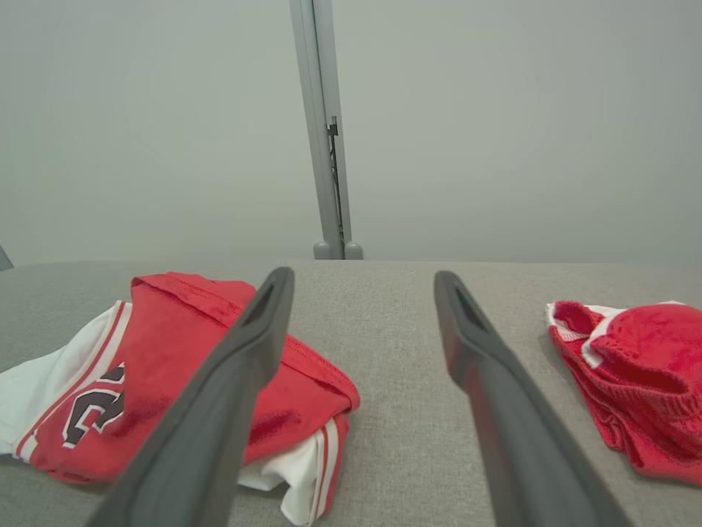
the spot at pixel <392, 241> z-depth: 755 millimeters
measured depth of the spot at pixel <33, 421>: 273 millimeters
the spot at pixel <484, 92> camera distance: 575 millimeters
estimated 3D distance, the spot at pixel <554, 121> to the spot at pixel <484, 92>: 126 millimeters
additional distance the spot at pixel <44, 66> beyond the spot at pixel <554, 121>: 153 millimeters
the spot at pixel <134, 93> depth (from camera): 711 millimeters
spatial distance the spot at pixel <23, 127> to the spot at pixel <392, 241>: 873 millimeters
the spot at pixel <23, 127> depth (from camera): 815 millimeters
